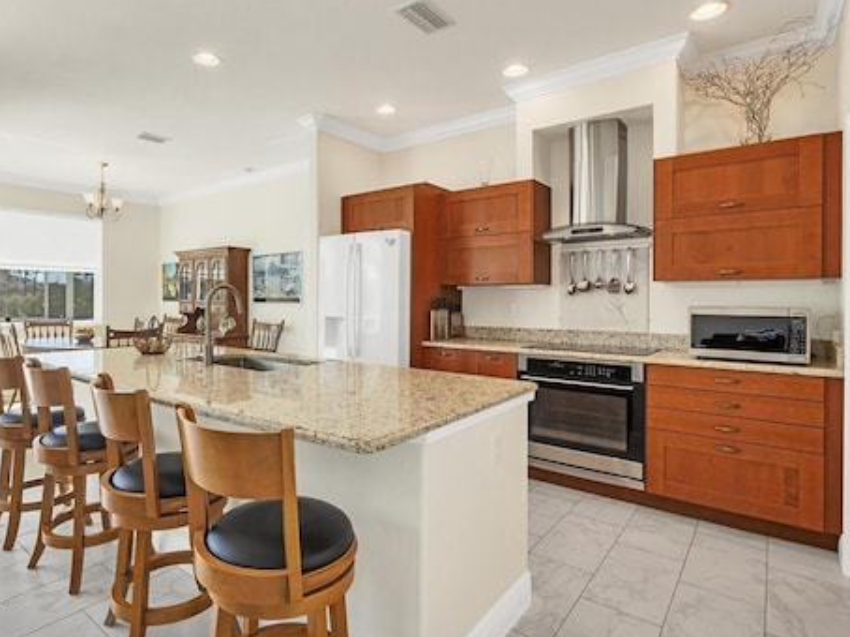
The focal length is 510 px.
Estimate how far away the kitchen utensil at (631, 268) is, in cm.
380.9
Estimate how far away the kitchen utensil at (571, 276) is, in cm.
411.3
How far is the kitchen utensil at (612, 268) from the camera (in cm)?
388.5
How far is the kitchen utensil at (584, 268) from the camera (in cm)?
403.1
